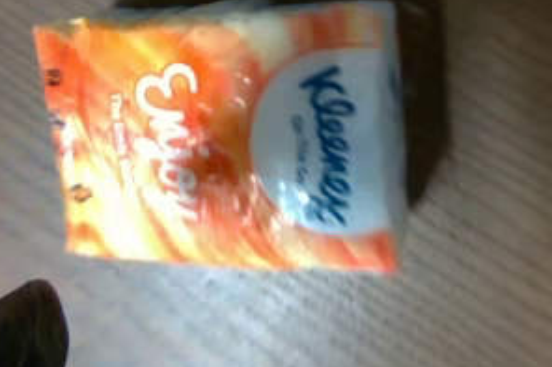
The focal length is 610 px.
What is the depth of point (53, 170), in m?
0.157
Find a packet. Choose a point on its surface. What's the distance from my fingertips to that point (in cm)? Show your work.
Where the fingertips would meet: at (351, 320), depth ≈ 9.5 cm
Packet: at (228, 127), depth ≈ 11.1 cm
Ahead = object depth - fingertip depth = 11.1 - 9.5 = 1.6 cm
Right of the fingertips ≈ -2.3 cm
Down from the fingertips ≈ -2.9 cm
Distance = sqrt(ahead^2 + right^2 + down^2) = sqrt(1.6^2 + (-2.3)^2 + (-2.9)^2) = 4.0 cm
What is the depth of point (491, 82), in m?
0.131
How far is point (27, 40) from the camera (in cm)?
14.9
